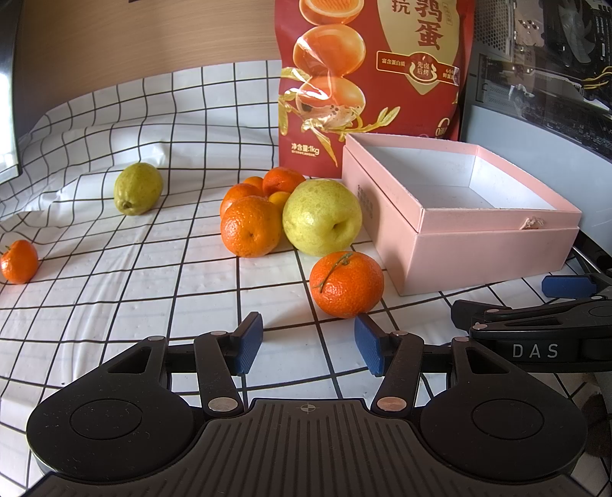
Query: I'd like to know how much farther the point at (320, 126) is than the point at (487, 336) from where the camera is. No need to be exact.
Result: 23 cm
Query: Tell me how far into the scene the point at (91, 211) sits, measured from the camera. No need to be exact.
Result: 30 cm
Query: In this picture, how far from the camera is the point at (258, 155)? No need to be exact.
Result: 38 cm
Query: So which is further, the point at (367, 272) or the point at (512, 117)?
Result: the point at (512, 117)
